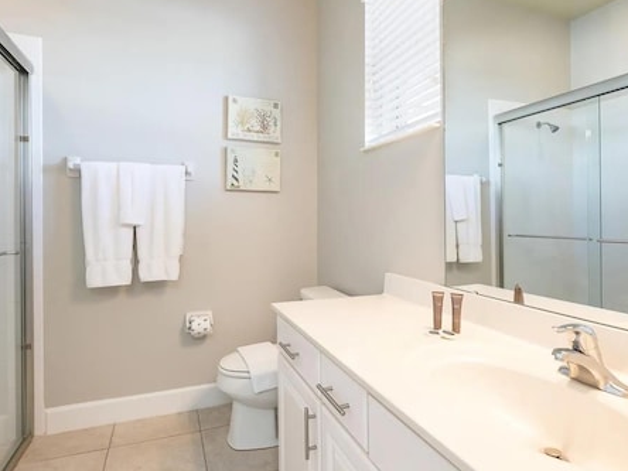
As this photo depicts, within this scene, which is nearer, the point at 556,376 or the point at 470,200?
the point at 556,376

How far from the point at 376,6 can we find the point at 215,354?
2.05 m

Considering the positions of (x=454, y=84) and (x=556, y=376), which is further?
(x=454, y=84)

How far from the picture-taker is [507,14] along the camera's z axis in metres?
1.11

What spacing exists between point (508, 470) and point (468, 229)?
859mm

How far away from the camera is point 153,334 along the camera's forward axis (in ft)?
6.59

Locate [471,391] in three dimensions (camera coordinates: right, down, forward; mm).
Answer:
(367, 362, 874)

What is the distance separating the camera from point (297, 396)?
120 centimetres

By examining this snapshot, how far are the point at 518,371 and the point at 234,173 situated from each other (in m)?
1.72

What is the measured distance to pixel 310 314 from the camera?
49.6 inches

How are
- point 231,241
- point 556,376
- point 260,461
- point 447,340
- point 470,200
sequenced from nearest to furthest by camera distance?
point 556,376
point 447,340
point 470,200
point 260,461
point 231,241

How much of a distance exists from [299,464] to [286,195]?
1.46 meters

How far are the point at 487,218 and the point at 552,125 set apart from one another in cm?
33

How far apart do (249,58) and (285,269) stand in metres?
1.32

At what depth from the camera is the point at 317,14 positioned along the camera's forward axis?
227 cm

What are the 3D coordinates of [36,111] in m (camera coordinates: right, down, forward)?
(-1.41, -0.63, 1.73)

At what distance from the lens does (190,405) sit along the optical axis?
6.84 ft

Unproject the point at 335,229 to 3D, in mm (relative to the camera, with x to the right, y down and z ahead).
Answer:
(124, -40, 2112)

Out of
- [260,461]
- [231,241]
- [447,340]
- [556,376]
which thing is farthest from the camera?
[231,241]

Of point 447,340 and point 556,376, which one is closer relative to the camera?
point 556,376

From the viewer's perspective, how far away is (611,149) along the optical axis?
2.82 feet

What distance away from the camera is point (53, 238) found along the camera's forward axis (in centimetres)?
181

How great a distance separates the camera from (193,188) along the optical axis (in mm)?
2045
